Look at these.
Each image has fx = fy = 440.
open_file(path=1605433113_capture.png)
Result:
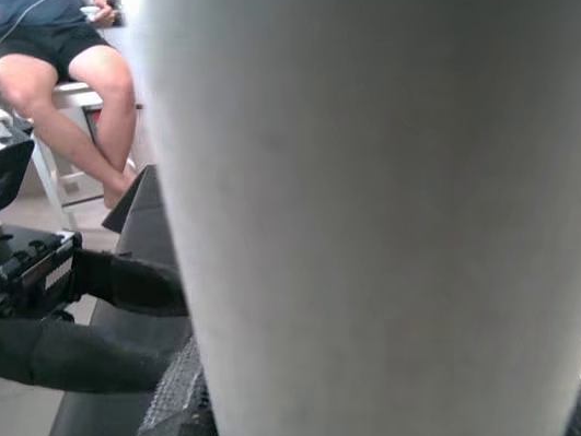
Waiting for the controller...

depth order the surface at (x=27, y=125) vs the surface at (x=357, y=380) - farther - The surface at (x=27, y=125).
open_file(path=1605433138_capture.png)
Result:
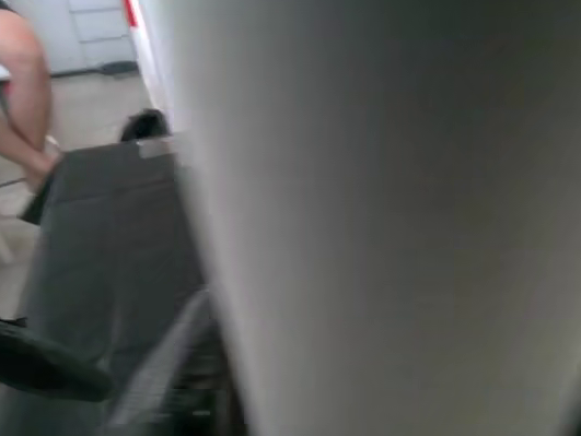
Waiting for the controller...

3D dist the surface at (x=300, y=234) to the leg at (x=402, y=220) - 0.01 m.
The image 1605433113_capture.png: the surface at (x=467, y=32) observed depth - 0.04 m.
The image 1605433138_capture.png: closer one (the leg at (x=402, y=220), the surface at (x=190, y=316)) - The leg at (x=402, y=220).
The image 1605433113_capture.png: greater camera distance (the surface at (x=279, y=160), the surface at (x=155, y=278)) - The surface at (x=155, y=278).
